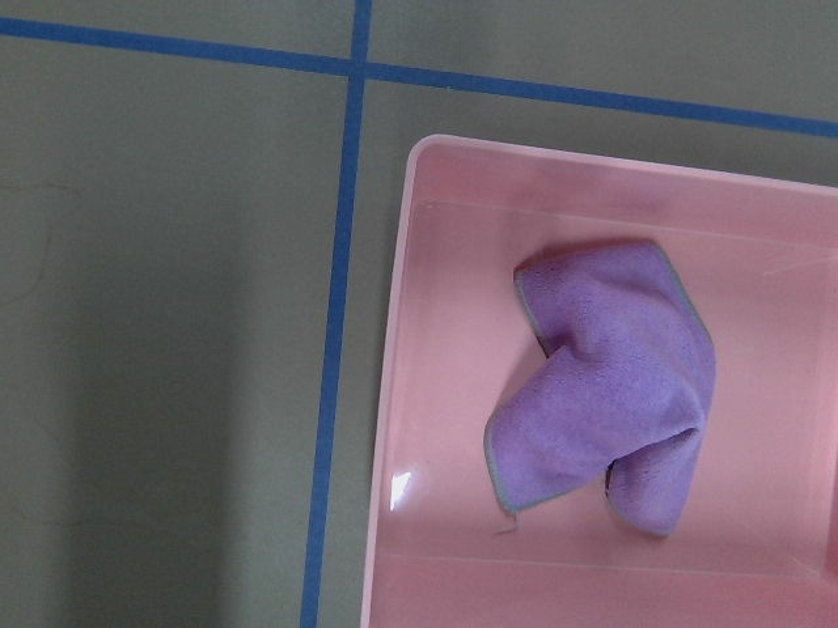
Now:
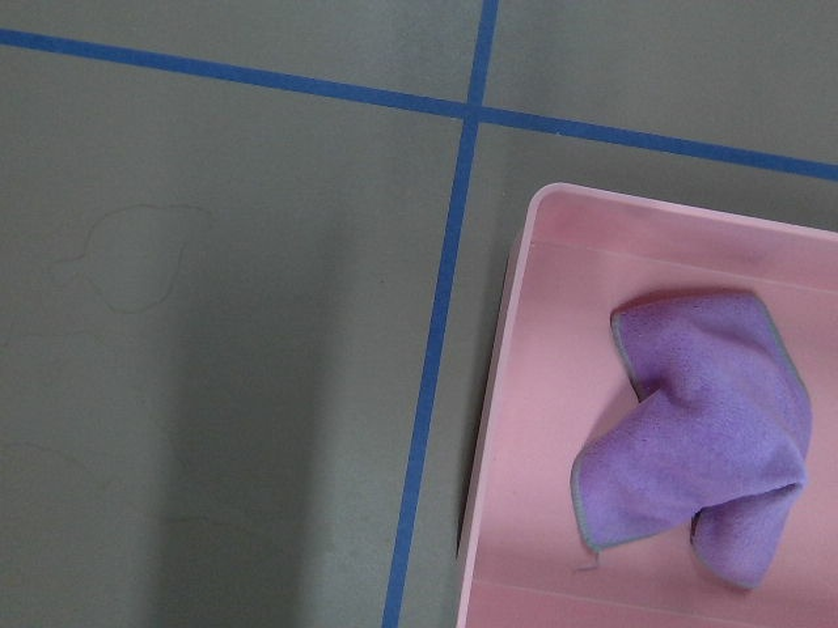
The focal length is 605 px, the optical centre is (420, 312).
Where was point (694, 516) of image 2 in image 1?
[607, 468]
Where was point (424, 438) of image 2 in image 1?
[332, 415]
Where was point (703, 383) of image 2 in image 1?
[602, 335]
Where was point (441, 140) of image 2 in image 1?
[326, 100]
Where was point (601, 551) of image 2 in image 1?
[519, 512]
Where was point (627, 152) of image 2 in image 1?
[521, 104]
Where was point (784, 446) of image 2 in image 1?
[681, 392]
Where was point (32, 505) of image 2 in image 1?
out of view
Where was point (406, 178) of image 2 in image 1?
[291, 143]
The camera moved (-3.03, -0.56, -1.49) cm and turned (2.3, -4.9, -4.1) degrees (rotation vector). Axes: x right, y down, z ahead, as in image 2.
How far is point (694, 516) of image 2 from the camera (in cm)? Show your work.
Match in image 1: (607, 468)
Lens distortion: small
Without the rotation = (607, 468) rotated by (-2.3, 4.9, 4.1) degrees = (655, 515)
Parallax in x = 655 - 694 = -39 px
Pixels from centre = 655 - 420 = 235 px
Depth = (focal length × move right - pixels from centre × move ahead) / parallax = (605 × (-3.03) - 235 × (-1.49)) / (-39) = (-1833.15 - (-350.15)) / (-39) = -1483 / (-39) = 38.0 cm
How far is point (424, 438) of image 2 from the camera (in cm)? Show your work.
Match in image 1: (332, 415)
Lens distortion: small
Without the rotation = (332, 415) rotated by (-2.3, 4.9, 4.1) degrees = (376, 434)
Parallax in x = 376 - 424 = -48 px
Pixels from centre = 376 - 420 = -44 px
Depth = (focal length × move right - pixels from centre × move ahead) / parallax = (605 × (-3.03) - (-44) × (-1.49)) / (-48) = (-1833.15 - 65.56) / (-48) = -1898.71 / (-48) = 39.6 cm
